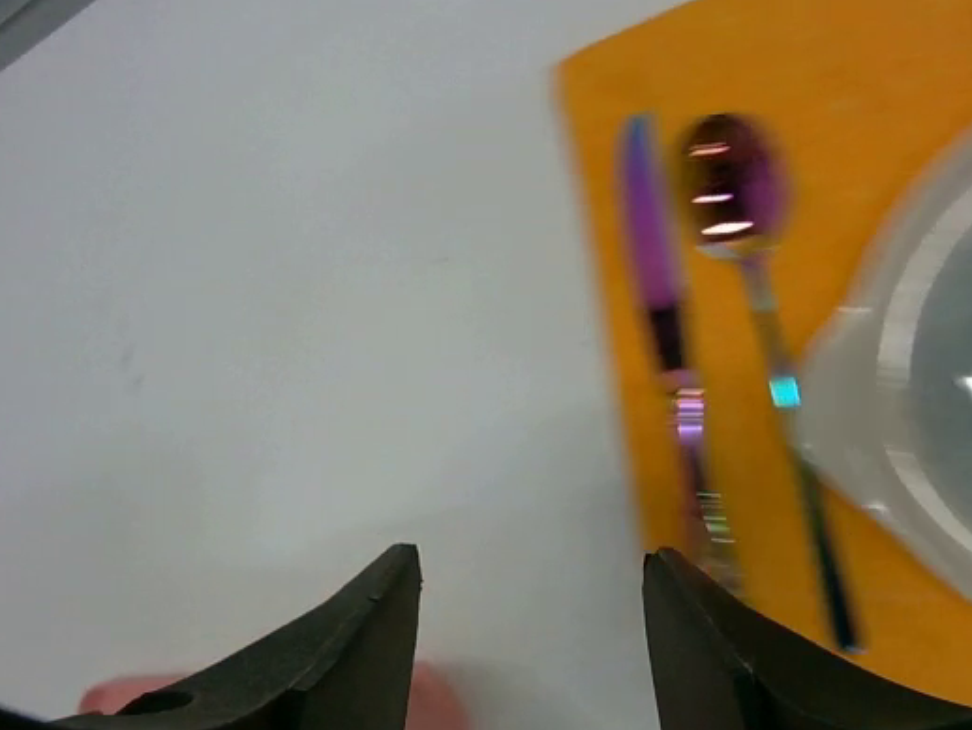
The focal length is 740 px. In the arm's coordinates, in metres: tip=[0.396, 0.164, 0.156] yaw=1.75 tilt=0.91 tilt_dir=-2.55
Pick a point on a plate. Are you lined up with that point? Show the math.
Plate: pixel (967, 383)
Where the gripper would land, going straight down: (724, 488)
Offset right in the picture ≈ 0.086 m
Offset up in the picture ≈ 0.039 m
Picture right, in the arm's axes = (cos(yaw), sin(yaw)) = (cos(1.75), sin(1.75)) = (-0.178, 0.984)
Picture up, in the arm's axes = (-sin(yaw), cos(yaw)) = (-0.984, -0.178)
Move = offset right × picture right + offset up × picture up = 0.086 × (-0.178, 0.984) + 0.039 × (-0.984, -0.178) = (-0.054, 0.078) m
New position = tip + move = (0.396, 0.164) + (-0.054, 0.078) = (0.342, 0.242) m
Distance to move = √((-0.054)² + 0.078²) = 0.095 m
Lined up (within 0.02 m)? 0.095 ≥ 0.02, so no
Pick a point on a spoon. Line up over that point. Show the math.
Spoon: pixel (732, 182)
Where the gripper would land, going straight down: (724, 488)
Offset right in the picture ≈ 0.006 m
Offset up in the picture ≈ 0.118 m
Picture right, in the arm's axes = (cos(yaw), sin(yaw)) = (cos(1.75), sin(1.75)) = (-0.178, 0.984)
Picture up, in the arm's axes = (-sin(yaw), cos(yaw)) = (-0.984, -0.178)
Move = offset right × picture right + offset up × picture up = 0.006 × (-0.178, 0.984) + 0.118 × (-0.984, -0.178) = (-0.117, -0.015) m
New position = tip + move = (0.396, 0.164) + (-0.117, -0.015) = (0.279, 0.149) m
Distance to move = √((-0.117)² + (-0.015)²) = 0.118 m
Lined up already (within 0.02 m)? 0.118 ≥ 0.02, so no
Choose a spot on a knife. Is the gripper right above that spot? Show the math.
Knife: pixel (646, 205)
Where the gripper would land, going straight down: (724, 488)
Offset right in the picture ≈ -0.031 m
Offset up in the picture ≈ 0.116 m
Picture right, in the arm's axes = (cos(yaw), sin(yaw)) = (cos(1.75), sin(1.75)) = (-0.178, 0.984)
Picture up, in the arm's axes = (-sin(yaw), cos(yaw)) = (-0.984, -0.178)
Move = offset right × picture right + offset up × picture up = -0.031 × (-0.178, 0.984) + 0.116 × (-0.984, -0.178) = (-0.109, -0.051) m
New position = tip + move = (0.396, 0.164) + (-0.109, -0.051) = (0.287, 0.113) m
Distance to move = √((-0.109)² + (-0.051)²) = 0.120 m
Lined up (within 0.02 m)? 0.120 ≥ 0.02, so no
